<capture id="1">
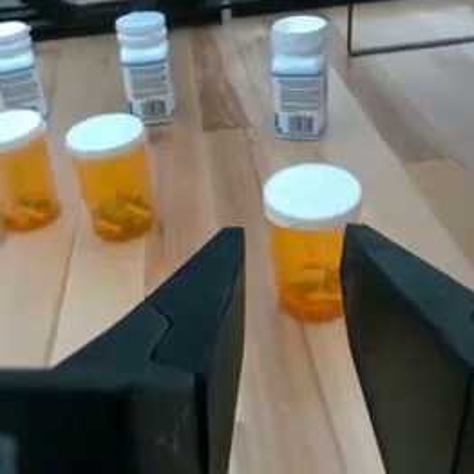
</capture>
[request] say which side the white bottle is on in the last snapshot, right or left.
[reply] Left
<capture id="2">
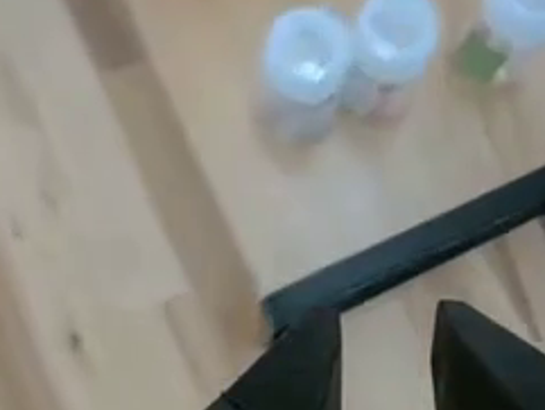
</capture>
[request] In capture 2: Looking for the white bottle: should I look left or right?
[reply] Right
